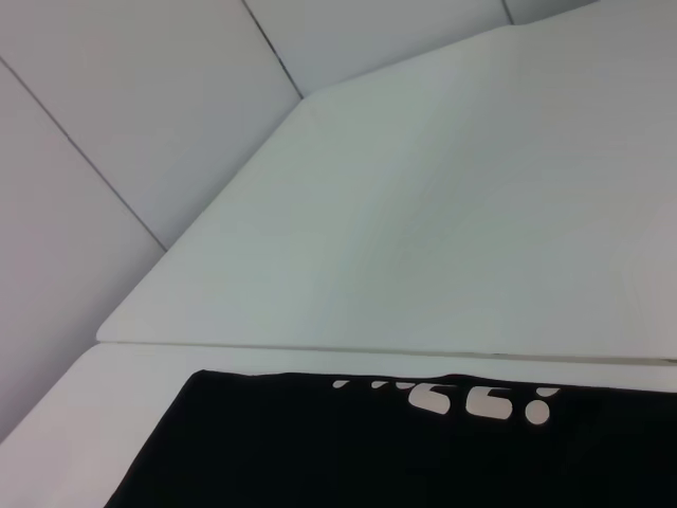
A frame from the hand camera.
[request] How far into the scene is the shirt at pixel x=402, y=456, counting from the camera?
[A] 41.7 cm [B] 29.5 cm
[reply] A
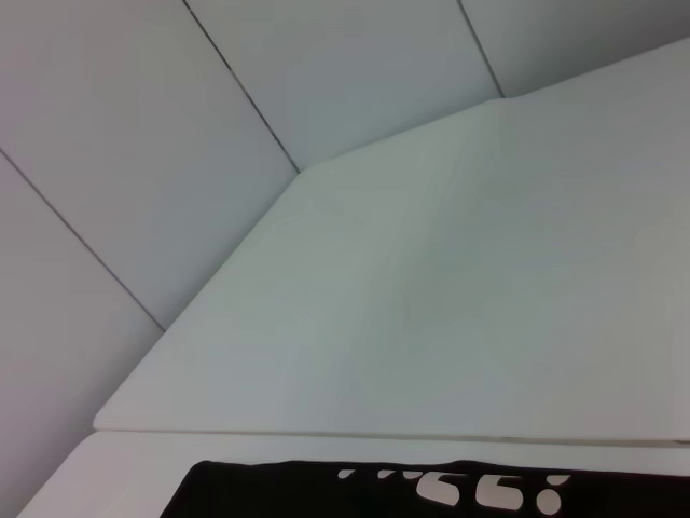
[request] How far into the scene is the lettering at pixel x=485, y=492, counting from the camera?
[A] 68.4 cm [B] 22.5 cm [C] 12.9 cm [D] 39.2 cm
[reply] D
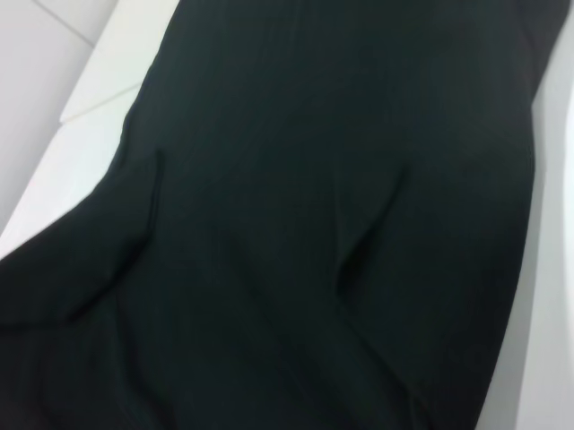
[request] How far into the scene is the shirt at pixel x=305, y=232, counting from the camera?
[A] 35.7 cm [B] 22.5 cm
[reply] A
